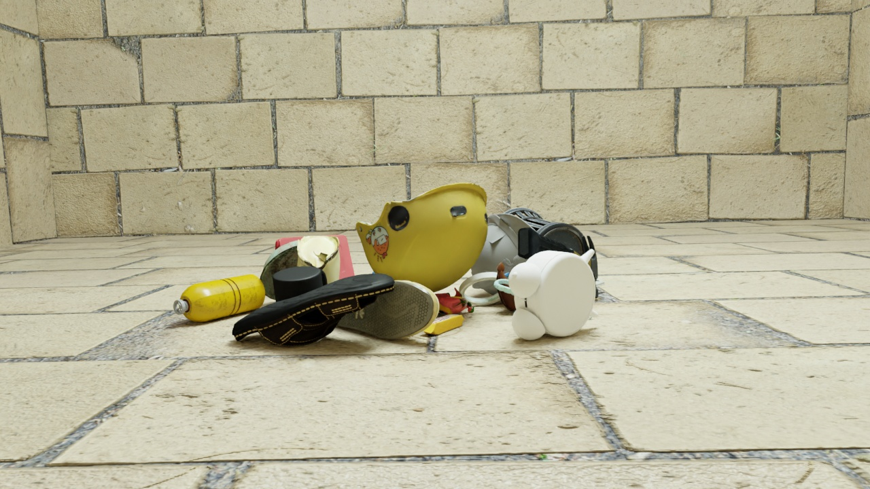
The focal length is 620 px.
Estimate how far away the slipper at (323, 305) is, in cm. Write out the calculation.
Edge pixels: (234, 337), (395, 282)
Actual span parallel to the image plane ≈ 25.2 cm
Span in the image = √((395 - 234)² + (337 - 282)²) = 170 px
Distance = focal length · actual span / span in the image = 620 · 25.2 / 170 = 91.9 cm
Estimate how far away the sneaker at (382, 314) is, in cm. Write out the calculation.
Edge pixels: (337, 326), (437, 299)
Actual span parallel to the image plane ≈ 16.5 cm
Span in the image = √((437 - 337)² + (326 - 299)²) = 104 px
Distance = focal length · actual span / span in the image = 620 · 16.5 / 104 = 98.4 cm
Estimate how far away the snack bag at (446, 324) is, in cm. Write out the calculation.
Edge pixels: (424, 331), (463, 316)
Actual span parallel to the image plane ≈ 6.7 cm
Span in the image = √((463 - 424)² + (331 - 316)²) = 42 px
Distance = focal length · actual span / span in the image = 620 · 6.7 / 42 = 98.9 cm
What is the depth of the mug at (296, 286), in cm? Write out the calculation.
Edge pixels: (273, 291), (325, 274)
Actual span parallel to the image plane ≈ 9.0 cm
Span in the image = √((325 - 273)² + (291 - 274)²) = 55 px
Distance = focal length · actual span / span in the image = 620 · 9.0 / 55 = 101.5 cm
